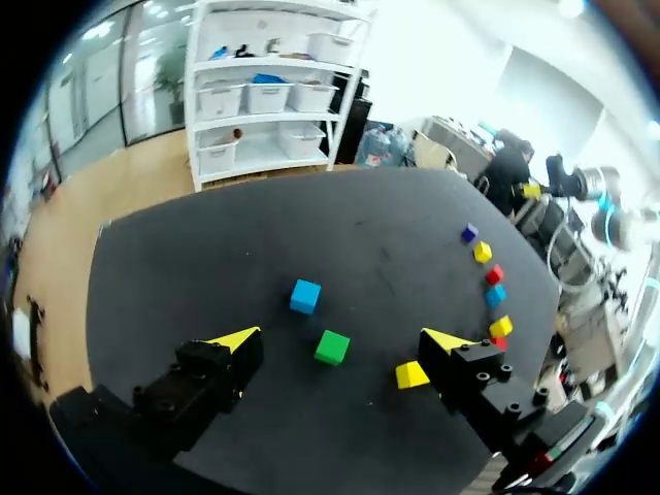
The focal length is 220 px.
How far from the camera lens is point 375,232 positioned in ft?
1.32

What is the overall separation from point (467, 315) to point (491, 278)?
0.430ft

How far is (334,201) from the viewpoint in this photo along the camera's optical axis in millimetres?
435

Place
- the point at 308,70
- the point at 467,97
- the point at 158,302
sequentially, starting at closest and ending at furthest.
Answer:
the point at 158,302, the point at 308,70, the point at 467,97

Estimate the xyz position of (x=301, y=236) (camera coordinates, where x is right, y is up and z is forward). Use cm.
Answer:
(-6.3, 2.6, 35.5)

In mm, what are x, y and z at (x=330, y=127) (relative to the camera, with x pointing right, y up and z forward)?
(-80, 1061, 1627)

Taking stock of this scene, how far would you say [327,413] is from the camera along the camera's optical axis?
0.20m

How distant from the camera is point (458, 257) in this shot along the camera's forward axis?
419 millimetres

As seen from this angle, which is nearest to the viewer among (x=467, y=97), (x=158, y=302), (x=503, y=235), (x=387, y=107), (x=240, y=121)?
(x=158, y=302)

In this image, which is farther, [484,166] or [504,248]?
[484,166]

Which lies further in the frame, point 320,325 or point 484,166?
point 484,166

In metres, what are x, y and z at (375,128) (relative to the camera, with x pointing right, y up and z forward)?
(0.381, 1.311, 2.010)

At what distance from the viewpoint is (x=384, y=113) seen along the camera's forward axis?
209.4cm

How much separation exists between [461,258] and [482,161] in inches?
116.14

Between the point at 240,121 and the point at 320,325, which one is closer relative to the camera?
the point at 320,325

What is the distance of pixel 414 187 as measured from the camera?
1.867 feet

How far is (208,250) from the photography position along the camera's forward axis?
29.1 centimetres

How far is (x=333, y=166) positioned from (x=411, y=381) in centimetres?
202.1

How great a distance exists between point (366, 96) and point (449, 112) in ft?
5.11

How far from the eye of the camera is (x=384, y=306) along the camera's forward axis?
304 mm

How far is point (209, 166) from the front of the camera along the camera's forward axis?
125.0 cm

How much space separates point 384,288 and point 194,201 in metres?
0.38

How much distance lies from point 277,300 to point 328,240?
0.14 meters
